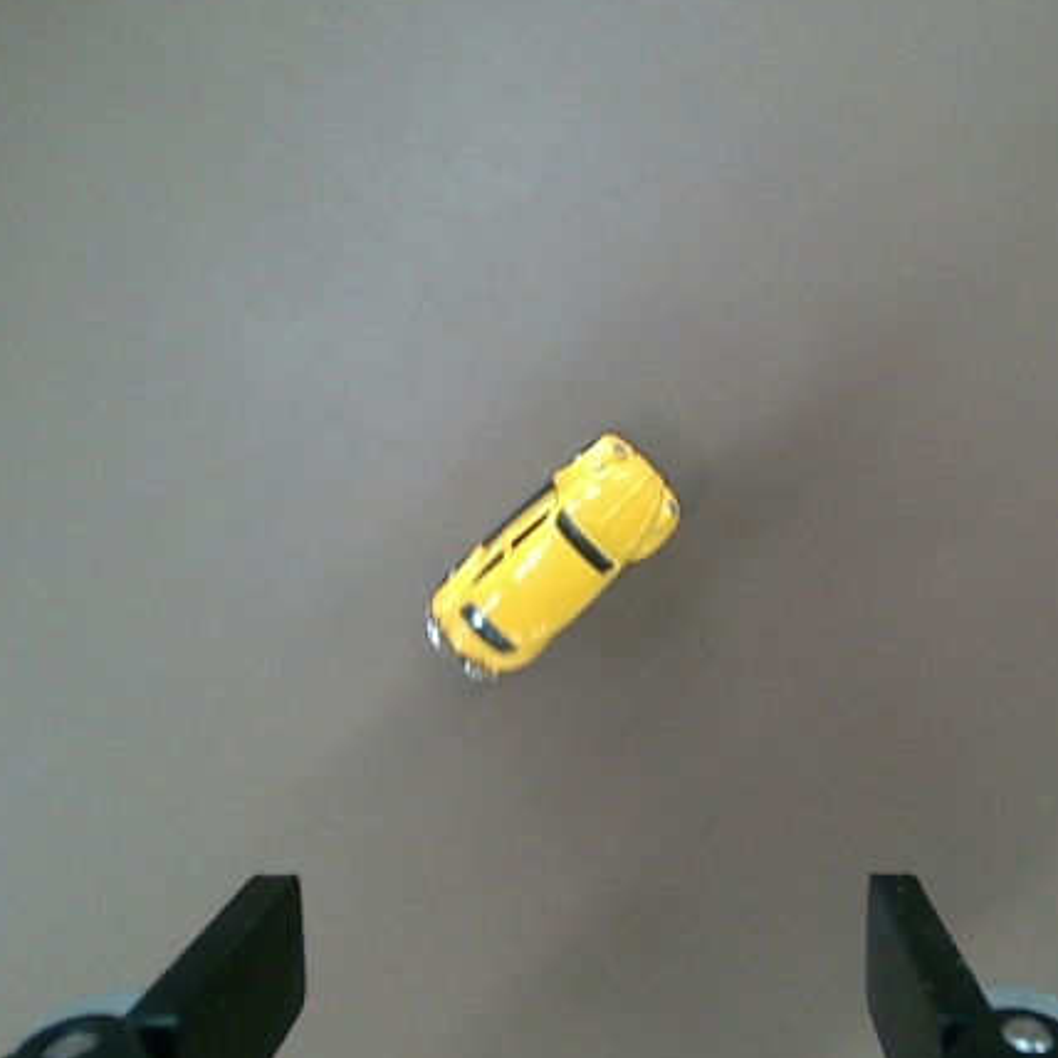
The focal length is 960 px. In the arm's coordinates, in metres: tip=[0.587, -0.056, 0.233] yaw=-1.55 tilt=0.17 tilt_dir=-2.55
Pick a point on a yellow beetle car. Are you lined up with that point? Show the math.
Yellow beetle car: at (604, 512)
Spot straight below the gripper: (571, 572)
Gap right in the picture ~ 0.013 m
Gap up in the picture ~ 0.021 m
Picture right, in the arm's axes = (cos(yaw), sin(yaw)) = (cos(-1.55), sin(-1.55)) = (0.021, -1.000)
Picture up, in the arm's axes = (-sin(yaw), cos(yaw)) = (1.000, 0.021)
Move = gap right * picture right + gap up * picture up = 0.013 * (0.021, -1.000) + 0.021 * (1.000, 0.021) = (0.021, -0.013) m
Target = tip + move = (0.587, -0.056) + (0.021, -0.013) = (0.608, -0.069) m
Distance to move = sqrt(0.021**2 + (-0.013)**2) = 0.025 m
Lined up (within 0.02 m)? 0.025 >= 0.02, so no
